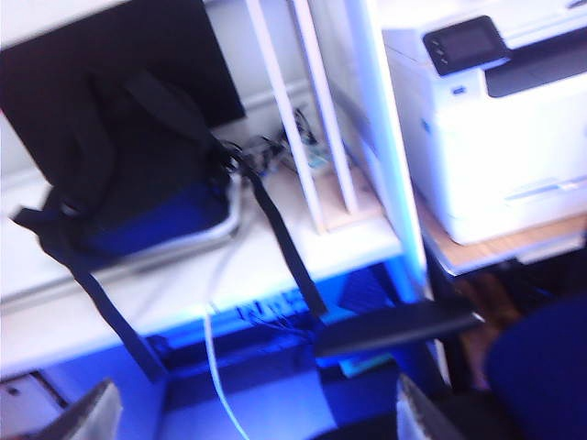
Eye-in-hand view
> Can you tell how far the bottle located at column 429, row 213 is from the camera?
This photo doesn't show any bottle.
